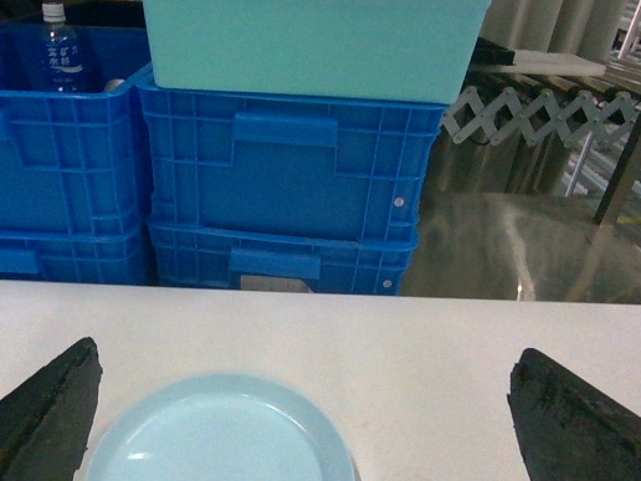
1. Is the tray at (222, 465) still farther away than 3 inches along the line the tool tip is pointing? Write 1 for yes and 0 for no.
1
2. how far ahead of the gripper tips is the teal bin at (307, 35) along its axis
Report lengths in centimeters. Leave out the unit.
41.7
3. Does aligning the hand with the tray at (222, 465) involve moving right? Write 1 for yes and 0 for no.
0
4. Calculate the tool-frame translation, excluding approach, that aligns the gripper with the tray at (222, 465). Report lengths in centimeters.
left by 3.7; down by 25.5
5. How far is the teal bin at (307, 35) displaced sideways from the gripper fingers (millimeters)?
right by 30
